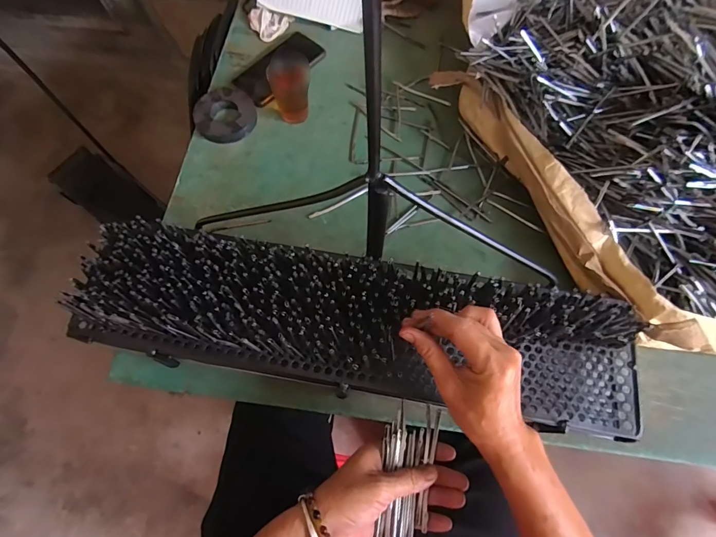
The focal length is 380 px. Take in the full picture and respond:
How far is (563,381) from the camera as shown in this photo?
1.314ft

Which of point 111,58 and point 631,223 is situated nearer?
point 631,223

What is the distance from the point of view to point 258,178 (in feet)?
1.93

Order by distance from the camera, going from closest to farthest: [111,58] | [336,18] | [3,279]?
[336,18], [3,279], [111,58]

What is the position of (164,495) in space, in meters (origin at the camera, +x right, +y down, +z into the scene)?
(-0.498, 0.584, 0.980)

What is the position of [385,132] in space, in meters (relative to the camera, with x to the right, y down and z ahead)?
(0.043, -0.217, 0.608)

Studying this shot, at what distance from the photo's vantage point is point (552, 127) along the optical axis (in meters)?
0.51

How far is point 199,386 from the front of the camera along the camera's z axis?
46.5 centimetres

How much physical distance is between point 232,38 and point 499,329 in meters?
0.69

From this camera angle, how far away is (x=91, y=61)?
1.33 metres

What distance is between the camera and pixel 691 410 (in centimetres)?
45.8

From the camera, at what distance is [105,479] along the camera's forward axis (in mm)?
992

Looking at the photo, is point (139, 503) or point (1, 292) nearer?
point (139, 503)

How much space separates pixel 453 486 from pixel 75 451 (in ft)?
3.67

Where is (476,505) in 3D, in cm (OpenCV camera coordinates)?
(14.4, 28.8, 46.1)

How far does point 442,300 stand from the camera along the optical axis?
1.242ft

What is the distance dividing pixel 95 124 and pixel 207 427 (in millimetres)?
1170

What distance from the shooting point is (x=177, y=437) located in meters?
1.02

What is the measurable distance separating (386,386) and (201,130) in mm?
487

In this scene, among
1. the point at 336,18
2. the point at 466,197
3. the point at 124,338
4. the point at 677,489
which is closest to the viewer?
the point at 124,338

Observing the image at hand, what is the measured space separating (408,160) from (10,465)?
127.8 centimetres

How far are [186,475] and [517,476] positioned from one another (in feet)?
3.21

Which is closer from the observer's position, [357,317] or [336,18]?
[357,317]
